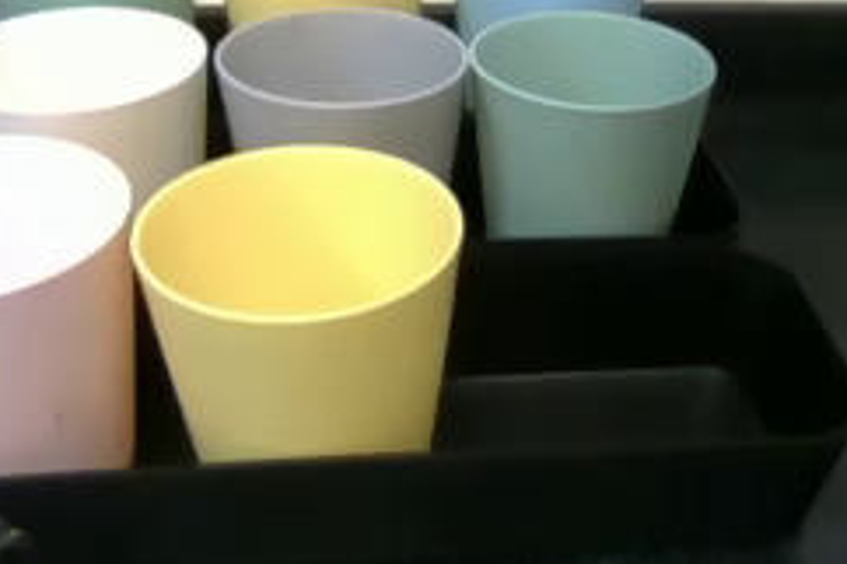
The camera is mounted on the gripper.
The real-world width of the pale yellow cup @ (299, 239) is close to 6.4 centimeters.
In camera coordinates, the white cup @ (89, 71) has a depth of 35.4 centimeters.
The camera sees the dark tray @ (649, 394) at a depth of 34.5 centimeters.
